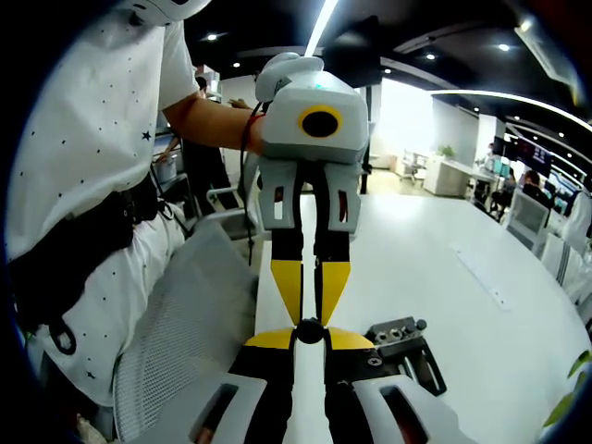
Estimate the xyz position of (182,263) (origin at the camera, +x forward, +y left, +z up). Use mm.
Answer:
(268, 197, -45)

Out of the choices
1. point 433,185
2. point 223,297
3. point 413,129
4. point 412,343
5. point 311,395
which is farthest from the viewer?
point 413,129

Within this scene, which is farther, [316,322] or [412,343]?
[412,343]

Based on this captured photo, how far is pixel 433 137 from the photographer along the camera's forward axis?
13.083 feet

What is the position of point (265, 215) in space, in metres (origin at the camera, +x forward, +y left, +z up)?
(0.137, 0.028, 0.013)

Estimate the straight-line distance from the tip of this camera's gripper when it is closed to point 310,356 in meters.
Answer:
0.198

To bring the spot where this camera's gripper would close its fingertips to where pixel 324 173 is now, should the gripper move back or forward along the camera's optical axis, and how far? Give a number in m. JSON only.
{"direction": "forward", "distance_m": 0.023}

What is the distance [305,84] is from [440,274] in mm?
526

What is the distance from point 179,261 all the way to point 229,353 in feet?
0.551

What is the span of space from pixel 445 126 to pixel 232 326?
614.3 centimetres

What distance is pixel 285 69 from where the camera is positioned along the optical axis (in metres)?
0.103

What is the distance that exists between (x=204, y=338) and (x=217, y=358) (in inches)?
1.46

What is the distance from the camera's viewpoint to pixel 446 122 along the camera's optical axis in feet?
12.177

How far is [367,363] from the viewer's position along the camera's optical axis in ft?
0.217

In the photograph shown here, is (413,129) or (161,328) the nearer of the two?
(161,328)

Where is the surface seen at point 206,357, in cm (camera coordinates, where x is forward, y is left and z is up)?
(21.7, 14.3, -17.8)

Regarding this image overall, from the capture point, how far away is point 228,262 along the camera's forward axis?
1.201 ft

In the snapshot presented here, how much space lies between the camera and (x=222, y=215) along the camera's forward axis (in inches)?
45.48

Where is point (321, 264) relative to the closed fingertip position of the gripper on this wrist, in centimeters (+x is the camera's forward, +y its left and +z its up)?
(1.0, -0.7, 4.1)

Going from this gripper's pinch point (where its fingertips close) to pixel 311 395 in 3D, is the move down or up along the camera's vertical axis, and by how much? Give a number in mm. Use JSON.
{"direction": "down", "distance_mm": 169}

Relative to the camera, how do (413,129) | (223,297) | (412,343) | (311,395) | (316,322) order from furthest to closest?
1. (413,129)
2. (223,297)
3. (412,343)
4. (311,395)
5. (316,322)

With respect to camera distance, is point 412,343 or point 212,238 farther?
point 212,238

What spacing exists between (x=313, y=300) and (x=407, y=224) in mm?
486

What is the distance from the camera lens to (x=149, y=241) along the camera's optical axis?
169 millimetres

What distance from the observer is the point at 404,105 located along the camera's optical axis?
12.237 ft

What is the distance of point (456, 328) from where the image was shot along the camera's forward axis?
28.0 cm

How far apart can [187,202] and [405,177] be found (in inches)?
177.79
